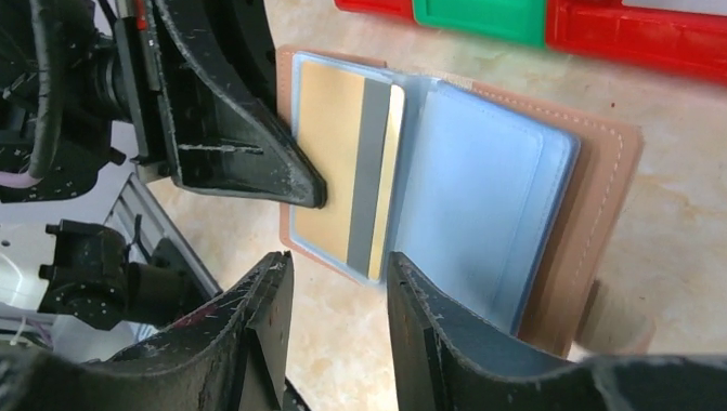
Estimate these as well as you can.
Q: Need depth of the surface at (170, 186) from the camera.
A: The camera is 64.2 centimetres from the surface at (170, 186).
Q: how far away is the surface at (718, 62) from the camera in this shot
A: About 23.1 centimetres.
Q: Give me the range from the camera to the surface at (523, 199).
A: Its depth is about 14.1 centimetres.
